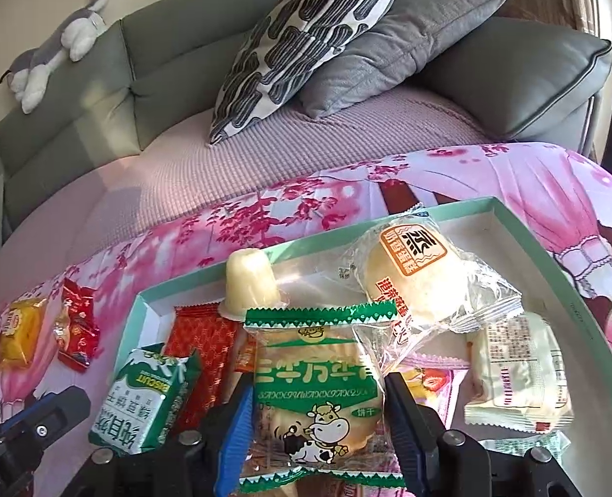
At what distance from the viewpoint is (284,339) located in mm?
117

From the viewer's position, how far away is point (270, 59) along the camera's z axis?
1.247 ft

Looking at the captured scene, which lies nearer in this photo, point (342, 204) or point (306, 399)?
point (306, 399)

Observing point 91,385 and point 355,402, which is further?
point 91,385

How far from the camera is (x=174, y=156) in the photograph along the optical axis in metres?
0.479

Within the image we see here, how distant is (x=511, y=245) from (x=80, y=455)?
364 millimetres

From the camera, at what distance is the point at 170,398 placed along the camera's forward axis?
136 millimetres

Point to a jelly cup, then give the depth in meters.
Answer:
(250, 281), 0.185 meters

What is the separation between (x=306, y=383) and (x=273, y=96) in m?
0.426

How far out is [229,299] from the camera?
192 mm

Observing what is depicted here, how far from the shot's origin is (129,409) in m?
0.128

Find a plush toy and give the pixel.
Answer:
(53, 54)

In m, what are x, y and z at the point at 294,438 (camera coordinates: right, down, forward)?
(-0.005, 0.065, 0.091)

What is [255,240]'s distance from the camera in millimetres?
266

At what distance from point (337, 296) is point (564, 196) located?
248 mm

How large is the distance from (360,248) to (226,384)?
10.8 cm

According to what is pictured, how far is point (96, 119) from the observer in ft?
2.498

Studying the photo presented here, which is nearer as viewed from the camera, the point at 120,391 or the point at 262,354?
the point at 262,354

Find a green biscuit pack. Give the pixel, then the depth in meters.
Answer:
(143, 406), 0.129 meters

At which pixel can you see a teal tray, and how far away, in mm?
(569, 299), 131 mm

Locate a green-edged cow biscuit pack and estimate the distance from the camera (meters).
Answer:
(316, 396), 0.098 meters

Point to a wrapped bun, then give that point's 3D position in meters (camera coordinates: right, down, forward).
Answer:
(411, 261), at (0.050, 0.005, 0.141)

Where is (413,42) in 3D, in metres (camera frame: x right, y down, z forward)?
(0.153, -0.318, 0.366)
